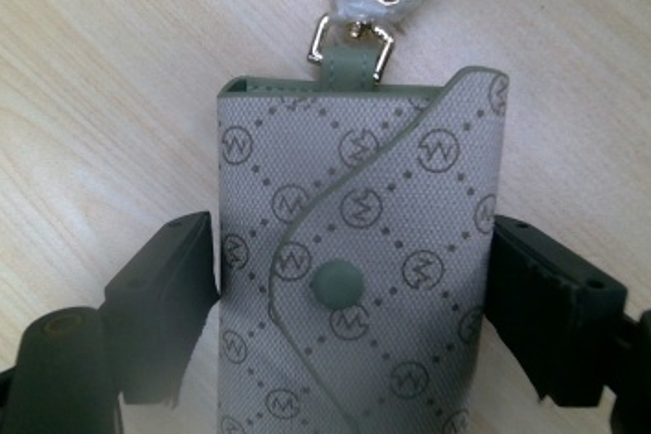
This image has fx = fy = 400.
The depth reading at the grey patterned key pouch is 82 mm.
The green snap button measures 11 mm across.
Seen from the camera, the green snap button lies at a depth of 82 mm.
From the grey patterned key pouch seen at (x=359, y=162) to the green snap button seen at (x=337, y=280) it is 25 mm.
